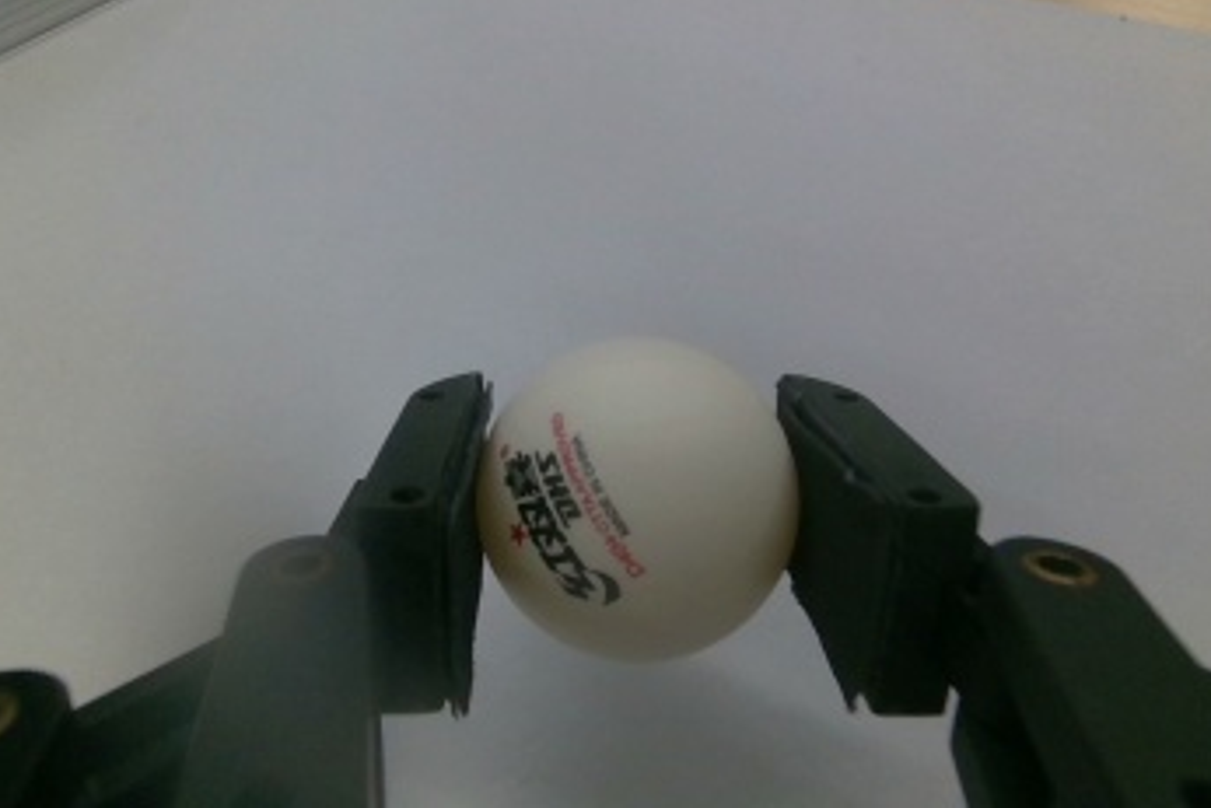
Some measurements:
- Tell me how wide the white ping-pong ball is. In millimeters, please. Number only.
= 33
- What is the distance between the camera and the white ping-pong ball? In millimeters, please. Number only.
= 73
